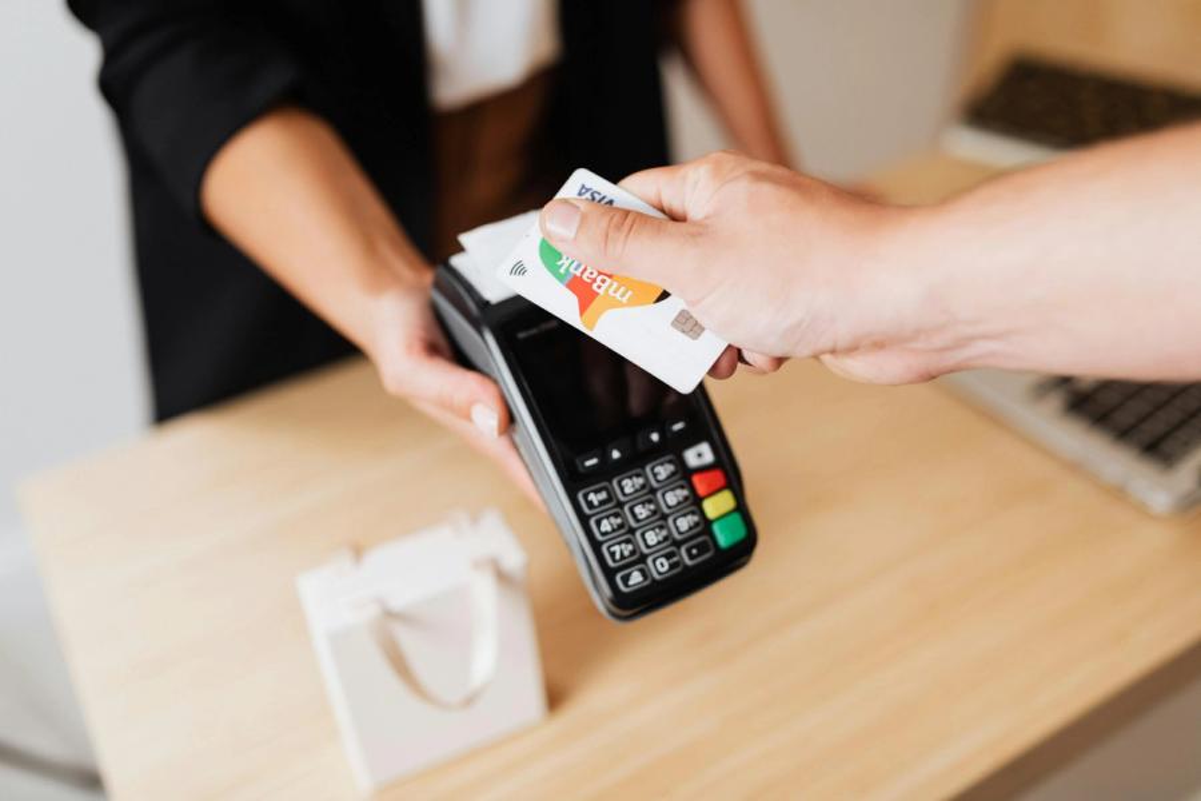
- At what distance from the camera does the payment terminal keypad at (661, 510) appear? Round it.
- ~22 in
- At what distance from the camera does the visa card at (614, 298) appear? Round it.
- ~20 in
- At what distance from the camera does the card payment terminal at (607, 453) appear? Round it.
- ~22 in
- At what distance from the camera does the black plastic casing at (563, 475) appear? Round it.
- ~22 in
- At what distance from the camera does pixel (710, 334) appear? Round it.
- ~21 in
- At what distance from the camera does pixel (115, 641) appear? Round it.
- ~25 in
